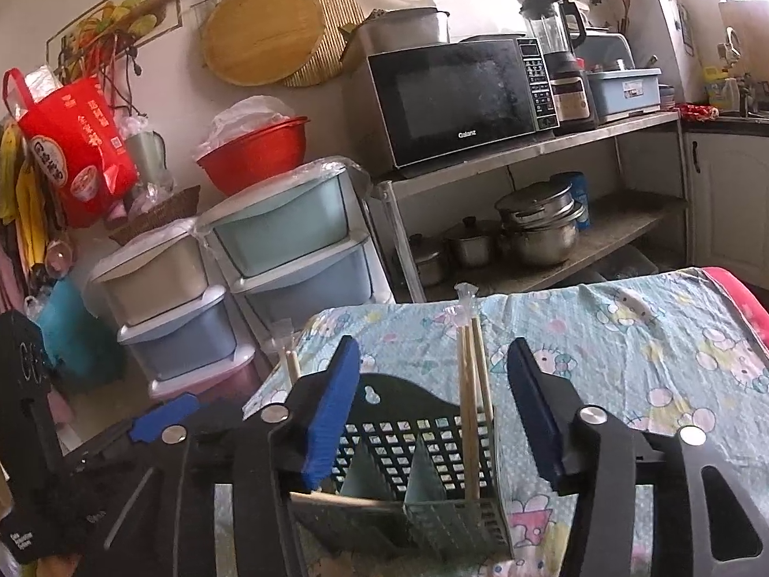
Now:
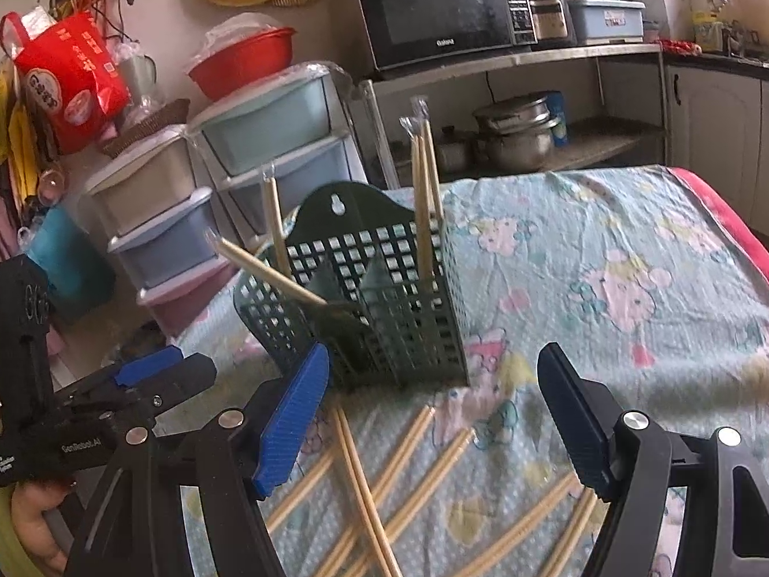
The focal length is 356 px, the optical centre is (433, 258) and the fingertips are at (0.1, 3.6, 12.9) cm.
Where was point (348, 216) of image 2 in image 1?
[384, 406]
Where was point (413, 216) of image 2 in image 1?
[458, 411]
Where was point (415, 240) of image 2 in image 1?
[459, 431]
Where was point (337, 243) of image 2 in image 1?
[373, 428]
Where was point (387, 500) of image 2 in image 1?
out of view
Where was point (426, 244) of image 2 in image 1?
[473, 438]
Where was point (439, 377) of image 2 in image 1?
[482, 551]
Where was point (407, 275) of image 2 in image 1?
[449, 458]
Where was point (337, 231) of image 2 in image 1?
[372, 419]
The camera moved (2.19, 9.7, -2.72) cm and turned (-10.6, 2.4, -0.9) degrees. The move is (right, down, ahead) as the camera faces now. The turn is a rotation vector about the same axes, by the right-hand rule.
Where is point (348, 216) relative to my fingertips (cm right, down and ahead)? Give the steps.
Match in image 1: (384, 406)
Lens distortion: too large to triangulate
Depth by eye ≈ 28.8 cm
Right of the camera ≈ -7.0 cm
Down from the camera ≈ -3.5 cm
From the fingertips = (right, down, depth) − fingertips = (-7.0, -3.5, 28.8) − (0.1, 3.6, 12.9) = (-7.1, -7.1, 15.9) cm
If I closed now, would that point be between the fingertips? no
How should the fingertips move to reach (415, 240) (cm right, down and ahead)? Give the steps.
Match in image 1: (459, 431)
Lens distortion: too large to triangulate
Depth by eye ≈ 29.2 cm
Right of the camera = (x − centre x) × depth ÷ focal length = (415 − 433) × 29.2 ÷ 356 = -1.5 cm
Down from the camera = (y − centre y) × depth ÷ focal length = (240 − 258) × 29.2 ÷ 356 = -1.5 cm
From the fingertips = (right, down, depth) − fingertips = (-1.5, -1.5, 29.2) − (0.1, 3.6, 12.9) = (-1.6, -5.1, 16.3) cm
If I closed now, would that point be between the fingertips? no
